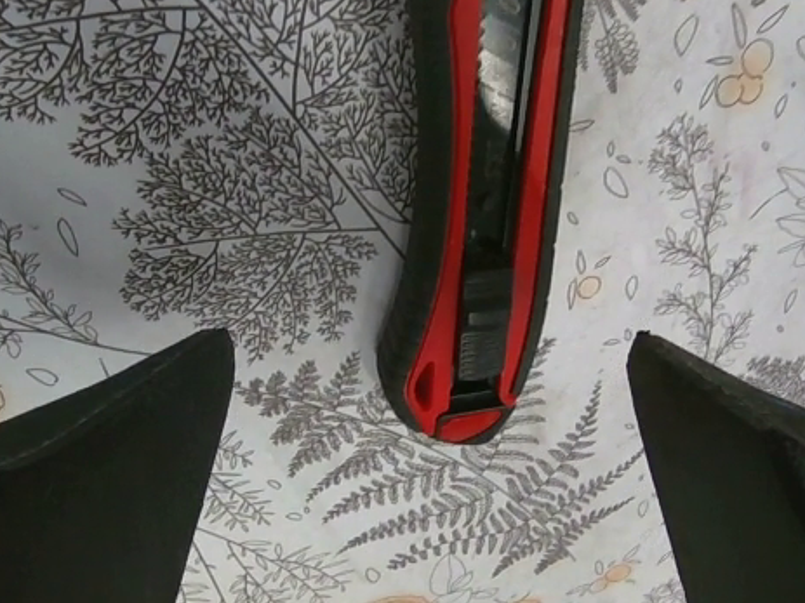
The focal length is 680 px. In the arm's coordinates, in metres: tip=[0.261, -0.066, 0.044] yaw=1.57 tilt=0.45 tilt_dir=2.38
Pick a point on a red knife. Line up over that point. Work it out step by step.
Red knife: pixel (485, 141)
Spot straight below the gripper: (412, 315)
Offset right in the image: about 0.017 m
Offset up in the image: about 0.041 m
Image right, in the arm's axes = (cos(yaw), sin(yaw)) = (cos(1.57), sin(1.57)) = (0.001, 1.000)
Image up, in the arm's axes = (-sin(yaw), cos(yaw)) = (-1.000, 0.001)
Move = offset right * image right + offset up * image up = 0.017 * (0.001, 1.000) + 0.041 * (-1.000, 0.001) = (-0.041, 0.017) m
Goal = tip + move = (0.261, -0.066) + (-0.041, 0.017) = (0.220, -0.049) m
Distance to move = sqrt((-0.041)^2 + 0.017^2) = 0.044 m
Lined up already (within 0.02 m)? 0.044 >= 0.02, so no
